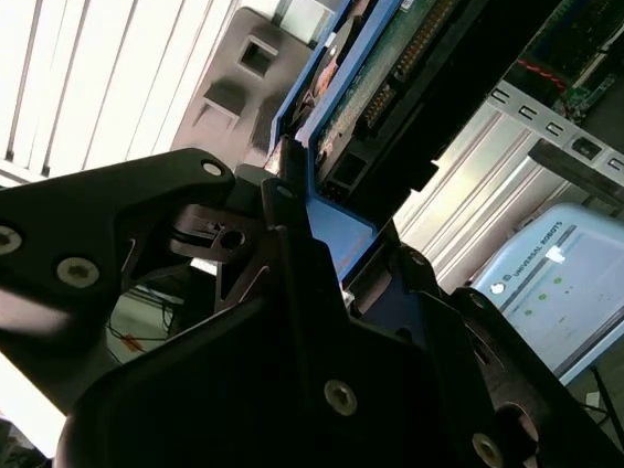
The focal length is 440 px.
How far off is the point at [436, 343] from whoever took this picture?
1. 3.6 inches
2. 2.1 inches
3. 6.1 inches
1. 3.6 inches
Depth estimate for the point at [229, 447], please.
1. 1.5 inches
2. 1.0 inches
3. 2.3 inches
3. 2.3 inches
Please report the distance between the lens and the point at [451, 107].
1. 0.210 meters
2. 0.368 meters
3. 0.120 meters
3. 0.120 meters
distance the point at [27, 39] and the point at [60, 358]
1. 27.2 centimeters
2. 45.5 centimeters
2. 45.5 centimeters
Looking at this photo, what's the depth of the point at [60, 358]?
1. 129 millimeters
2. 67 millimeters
2. 67 millimeters
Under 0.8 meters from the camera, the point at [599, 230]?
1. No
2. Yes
2. Yes
